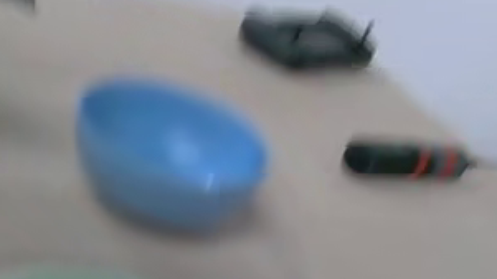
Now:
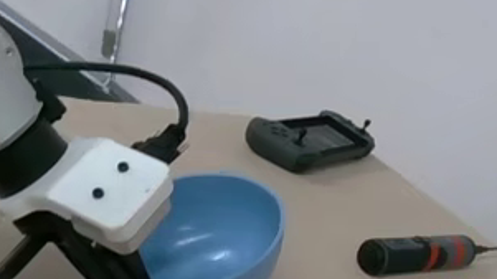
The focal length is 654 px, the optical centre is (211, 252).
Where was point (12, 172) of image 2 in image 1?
moved
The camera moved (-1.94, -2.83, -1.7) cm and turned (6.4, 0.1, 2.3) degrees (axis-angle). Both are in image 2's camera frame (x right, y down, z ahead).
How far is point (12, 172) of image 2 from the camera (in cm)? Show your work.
Match in image 1: it moved, so can't triangulate
Depth by eye ≈ 35.1 cm
